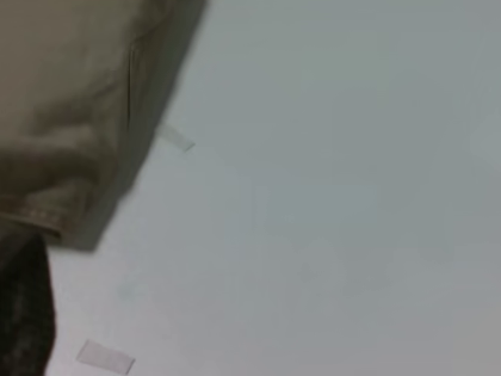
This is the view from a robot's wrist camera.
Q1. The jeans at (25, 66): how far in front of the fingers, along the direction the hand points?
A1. ~0.338 meters

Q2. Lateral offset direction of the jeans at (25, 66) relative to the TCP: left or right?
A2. left

